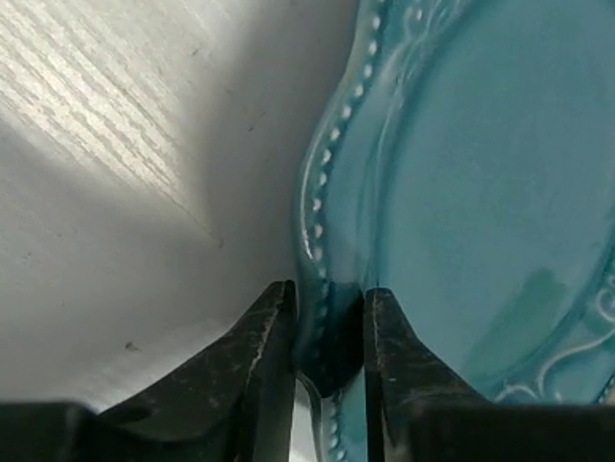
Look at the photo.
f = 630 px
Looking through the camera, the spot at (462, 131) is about 170 mm away.
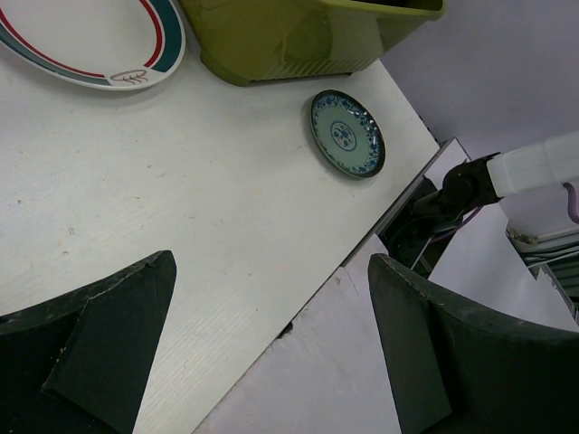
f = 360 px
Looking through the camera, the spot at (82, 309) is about 85 mm away.
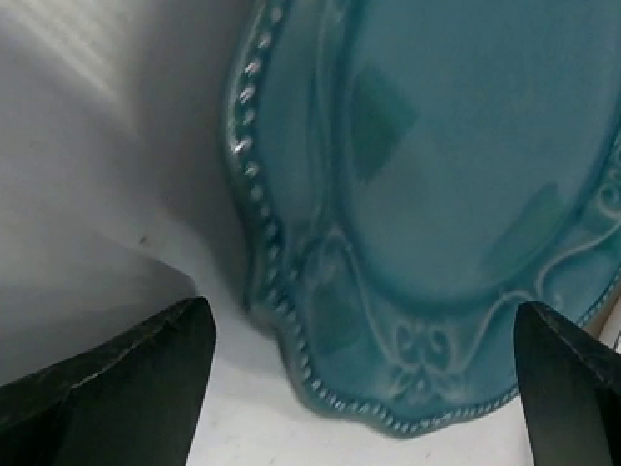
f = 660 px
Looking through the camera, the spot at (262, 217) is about 125 mm away.
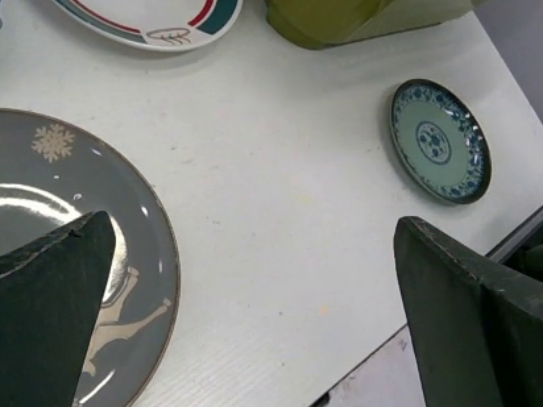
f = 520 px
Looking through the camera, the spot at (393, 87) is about 577 mm away.
